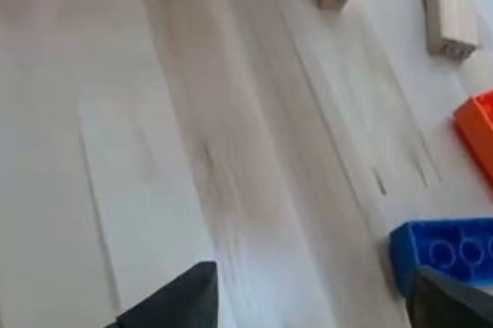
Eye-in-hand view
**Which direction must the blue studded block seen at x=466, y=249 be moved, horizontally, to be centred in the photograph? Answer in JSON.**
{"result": "left"}

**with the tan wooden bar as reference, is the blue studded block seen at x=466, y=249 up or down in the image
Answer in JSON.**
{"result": "down"}

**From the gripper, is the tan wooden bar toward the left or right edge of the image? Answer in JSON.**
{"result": "right"}

